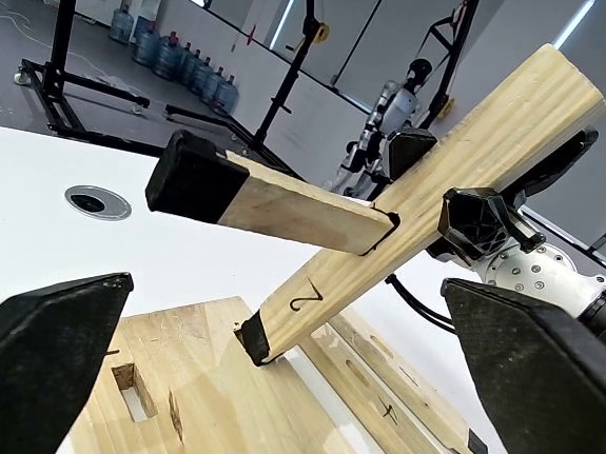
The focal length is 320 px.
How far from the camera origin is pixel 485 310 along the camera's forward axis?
0.249 ft

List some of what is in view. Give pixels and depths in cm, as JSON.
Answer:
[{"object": "leg", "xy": [410, 235], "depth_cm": 17.7}]

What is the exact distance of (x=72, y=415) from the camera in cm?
6.4

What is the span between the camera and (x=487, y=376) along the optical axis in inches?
2.86

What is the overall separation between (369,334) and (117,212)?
0.300 m

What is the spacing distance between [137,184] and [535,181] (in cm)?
39.3

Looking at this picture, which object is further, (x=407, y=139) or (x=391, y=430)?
(x=391, y=430)

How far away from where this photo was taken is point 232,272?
1.137 feet

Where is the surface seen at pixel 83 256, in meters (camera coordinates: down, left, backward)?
(0.025, 0.182, -0.260)

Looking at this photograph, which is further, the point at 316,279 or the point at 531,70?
the point at 316,279

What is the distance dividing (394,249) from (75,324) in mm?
153

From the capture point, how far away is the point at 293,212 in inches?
5.52

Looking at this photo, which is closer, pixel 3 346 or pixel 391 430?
pixel 3 346

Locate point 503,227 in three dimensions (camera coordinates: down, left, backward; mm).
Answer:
(0, -103, -169)

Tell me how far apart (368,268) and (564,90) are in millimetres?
120

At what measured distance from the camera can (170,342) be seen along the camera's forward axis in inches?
7.96

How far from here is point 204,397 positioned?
0.183m

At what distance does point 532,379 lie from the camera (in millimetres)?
59
